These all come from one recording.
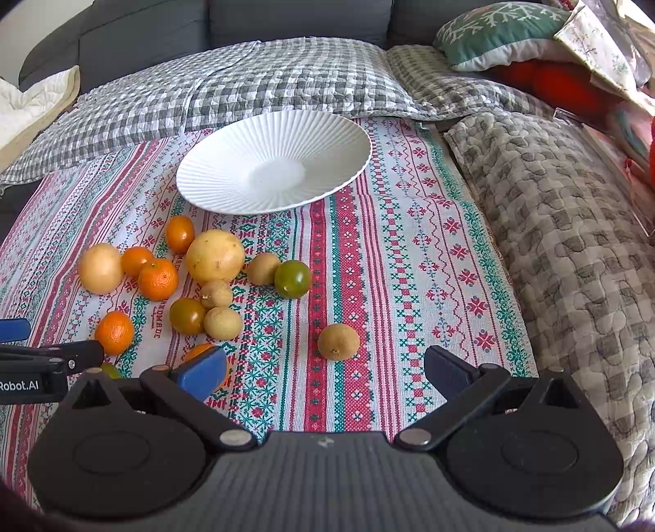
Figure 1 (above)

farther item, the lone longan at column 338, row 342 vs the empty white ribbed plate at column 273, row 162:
the empty white ribbed plate
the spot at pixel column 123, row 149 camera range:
42.2 cm
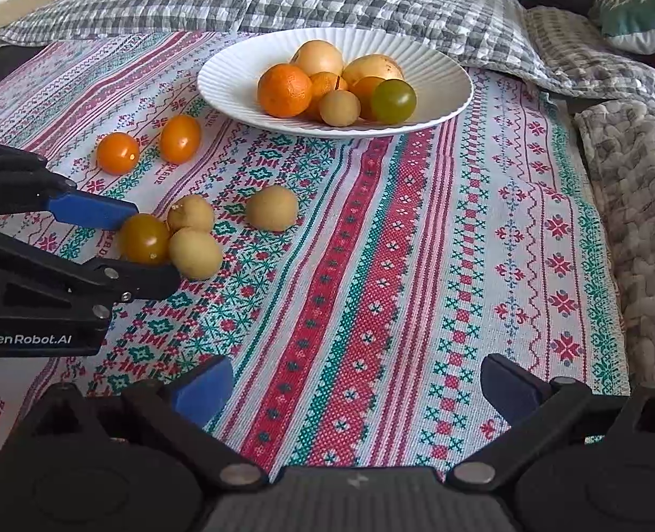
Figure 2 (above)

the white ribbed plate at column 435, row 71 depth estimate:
30.2 cm
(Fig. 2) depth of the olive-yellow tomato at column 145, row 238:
18.8 cm
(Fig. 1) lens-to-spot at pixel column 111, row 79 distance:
71.3 cm
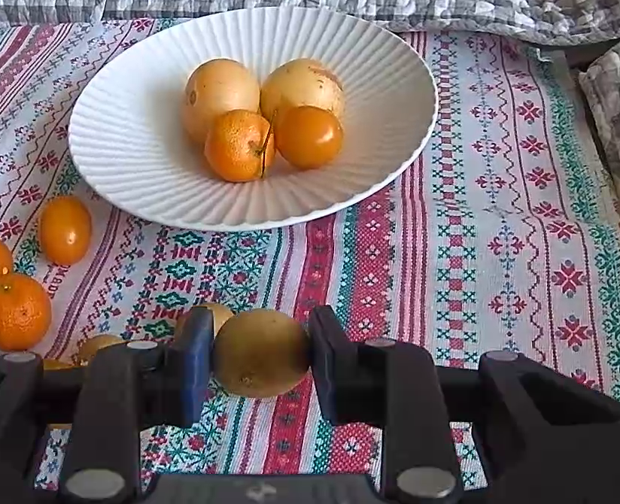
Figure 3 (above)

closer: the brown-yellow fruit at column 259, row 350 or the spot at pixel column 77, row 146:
the brown-yellow fruit at column 259, row 350
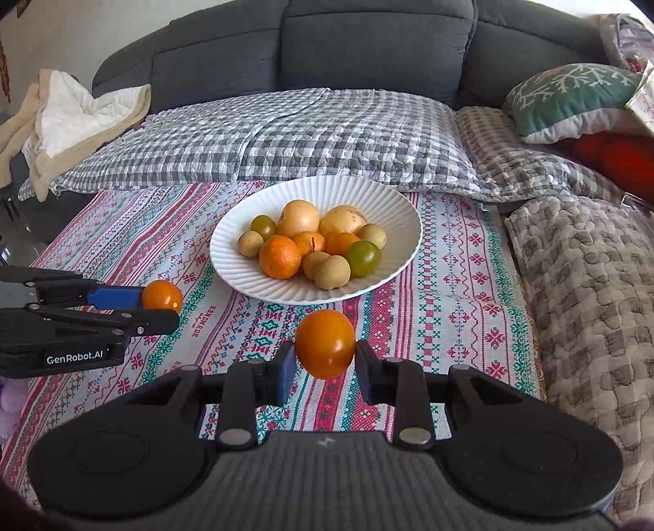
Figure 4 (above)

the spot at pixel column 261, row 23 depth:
75.3 cm
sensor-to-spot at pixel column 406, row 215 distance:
30.1 cm
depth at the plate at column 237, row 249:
29.8 cm
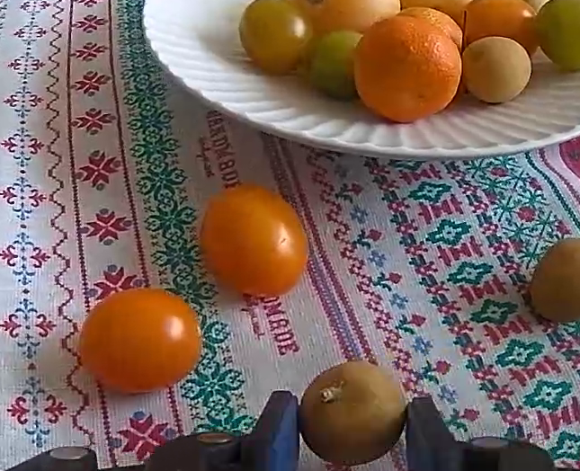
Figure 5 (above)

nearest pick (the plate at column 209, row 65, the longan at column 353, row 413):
the longan
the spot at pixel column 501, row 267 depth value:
22.2 cm
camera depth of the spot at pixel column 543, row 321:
20.6 cm
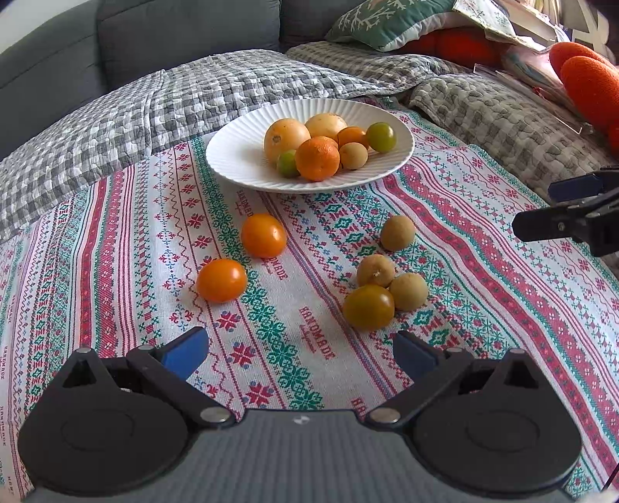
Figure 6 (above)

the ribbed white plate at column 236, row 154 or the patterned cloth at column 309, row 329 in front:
the patterned cloth
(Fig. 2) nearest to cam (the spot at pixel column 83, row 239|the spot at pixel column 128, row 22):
the spot at pixel column 83, row 239
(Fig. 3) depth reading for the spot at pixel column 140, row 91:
33.7 cm
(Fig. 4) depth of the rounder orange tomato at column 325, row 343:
13.1 cm
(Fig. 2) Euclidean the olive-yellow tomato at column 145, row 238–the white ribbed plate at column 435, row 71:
26.5 cm
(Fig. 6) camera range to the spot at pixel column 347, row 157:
24.6 cm
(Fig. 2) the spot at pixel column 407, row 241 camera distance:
21.4 cm
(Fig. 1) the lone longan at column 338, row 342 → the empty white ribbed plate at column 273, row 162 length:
24.6 cm
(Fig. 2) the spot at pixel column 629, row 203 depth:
23.2 cm
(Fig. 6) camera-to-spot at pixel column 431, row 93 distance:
35.8 cm
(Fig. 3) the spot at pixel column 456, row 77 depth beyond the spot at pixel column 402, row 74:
5.4 cm
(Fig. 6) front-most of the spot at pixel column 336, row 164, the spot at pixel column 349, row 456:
the spot at pixel column 349, row 456
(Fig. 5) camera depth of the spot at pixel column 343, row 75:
24.4 cm
